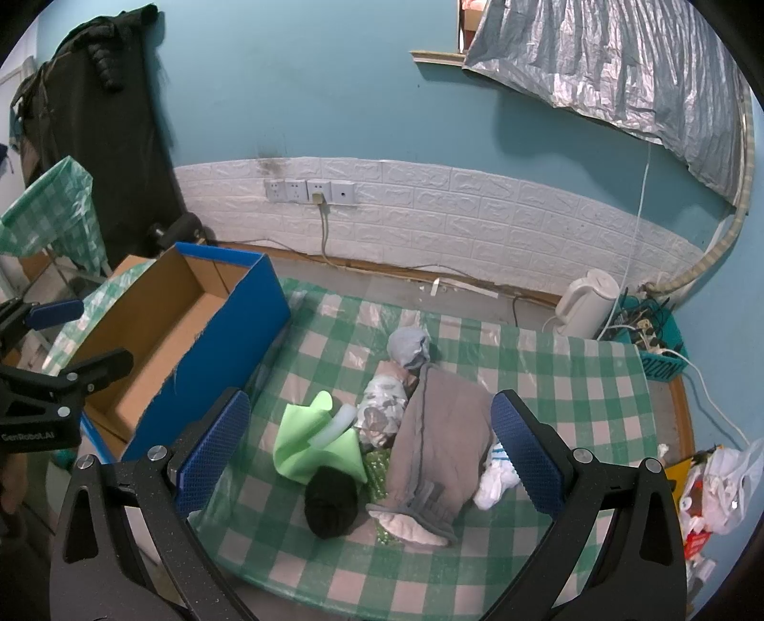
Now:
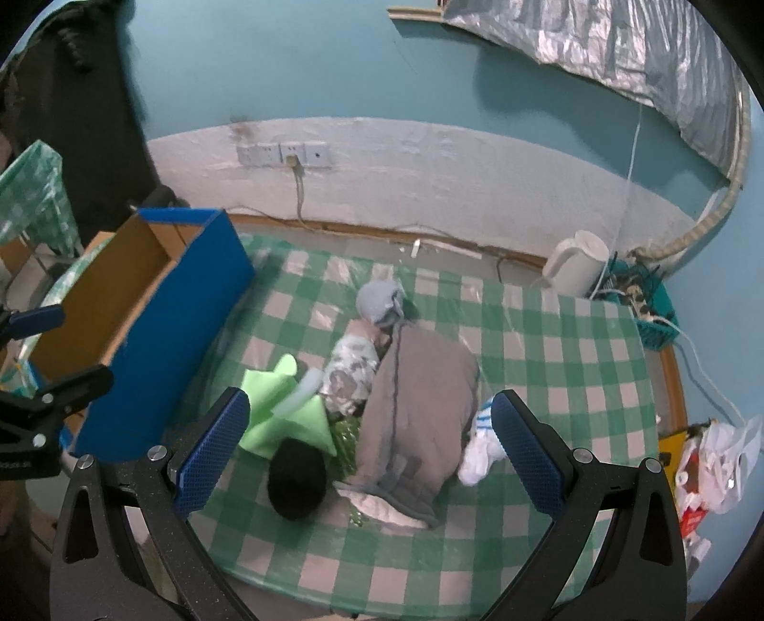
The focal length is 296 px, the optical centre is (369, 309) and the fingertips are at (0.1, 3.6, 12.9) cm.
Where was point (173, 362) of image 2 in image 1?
[215, 393]
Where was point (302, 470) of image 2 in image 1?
[336, 495]
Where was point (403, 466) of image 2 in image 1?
[429, 491]
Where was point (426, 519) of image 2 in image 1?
[448, 536]
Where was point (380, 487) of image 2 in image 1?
[410, 507]
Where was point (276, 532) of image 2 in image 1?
[308, 550]
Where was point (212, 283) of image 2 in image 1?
[253, 323]
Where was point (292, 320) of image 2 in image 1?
[327, 360]
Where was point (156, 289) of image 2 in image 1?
[204, 327]
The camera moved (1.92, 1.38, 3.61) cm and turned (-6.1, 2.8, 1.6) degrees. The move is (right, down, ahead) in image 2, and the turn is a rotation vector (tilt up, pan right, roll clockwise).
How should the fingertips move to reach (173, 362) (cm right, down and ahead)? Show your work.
Match in image 1: (215, 393)
Lens distortion: too large to triangulate
Estimated depth ≈ 25.9 cm
Right of the camera ≈ -20.8 cm
Down from the camera ≈ 5.6 cm
From the fingertips = (right, down, depth) - fingertips = (-20.8, 5.6, 25.9) - (0.1, 3.6, 12.9) = (-20.9, 2.0, 13.0) cm
Between the fingers? no
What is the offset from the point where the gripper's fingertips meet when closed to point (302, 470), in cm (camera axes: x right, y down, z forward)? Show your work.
Match in image 1: (336, 495)
Lens distortion: too large to triangulate
Estimated depth ≈ 21.6 cm
Right of the camera ≈ -5.6 cm
Down from the camera ≈ 13.5 cm
From the fingertips = (right, down, depth) - fingertips = (-5.6, 13.5, 21.6) - (0.1, 3.6, 12.9) = (-5.7, 9.9, 8.7) cm
Between the fingers? no
